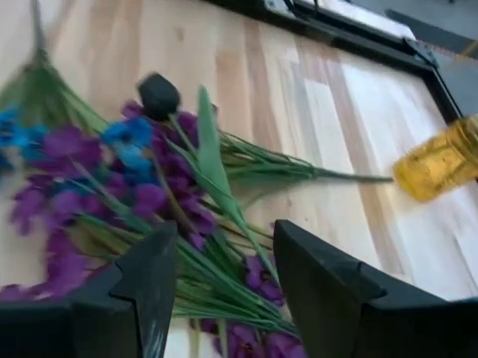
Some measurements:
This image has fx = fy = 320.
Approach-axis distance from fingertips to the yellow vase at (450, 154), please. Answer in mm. 242
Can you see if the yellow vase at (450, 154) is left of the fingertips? nope
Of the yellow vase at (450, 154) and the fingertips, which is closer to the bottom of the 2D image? the fingertips
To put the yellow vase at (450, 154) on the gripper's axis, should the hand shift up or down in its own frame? down
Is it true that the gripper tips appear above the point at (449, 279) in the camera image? yep
